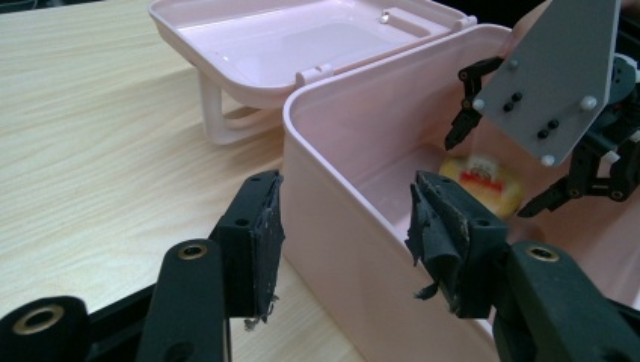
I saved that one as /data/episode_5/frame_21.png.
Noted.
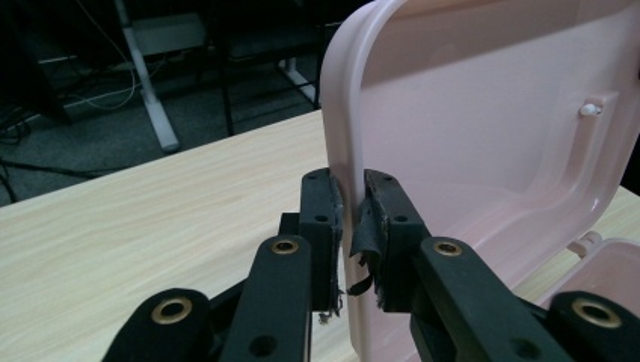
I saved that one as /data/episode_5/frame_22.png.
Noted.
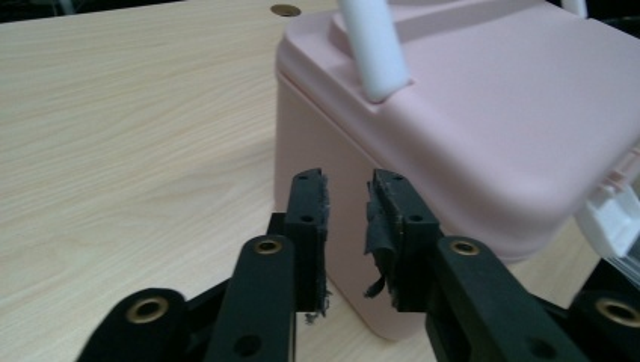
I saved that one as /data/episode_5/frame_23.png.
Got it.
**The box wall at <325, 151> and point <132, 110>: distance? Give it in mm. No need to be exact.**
246 millimeters

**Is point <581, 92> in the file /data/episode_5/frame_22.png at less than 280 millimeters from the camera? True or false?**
true

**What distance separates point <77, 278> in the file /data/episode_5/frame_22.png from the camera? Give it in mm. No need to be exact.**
310 millimeters

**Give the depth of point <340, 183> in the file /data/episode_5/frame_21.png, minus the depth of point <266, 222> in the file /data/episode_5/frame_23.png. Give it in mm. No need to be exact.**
-127 millimeters

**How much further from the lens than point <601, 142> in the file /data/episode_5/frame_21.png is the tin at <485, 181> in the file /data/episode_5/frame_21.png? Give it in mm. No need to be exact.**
78 millimeters

